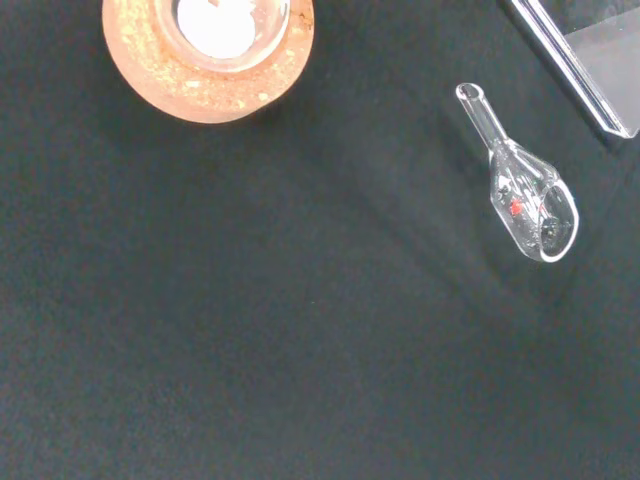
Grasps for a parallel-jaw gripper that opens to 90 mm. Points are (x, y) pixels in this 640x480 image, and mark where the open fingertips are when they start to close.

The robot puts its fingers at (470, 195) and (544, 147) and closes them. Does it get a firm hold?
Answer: Yes

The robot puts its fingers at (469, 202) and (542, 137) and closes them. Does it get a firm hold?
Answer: Yes

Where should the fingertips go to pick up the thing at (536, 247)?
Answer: [[482, 192], [535, 152]]

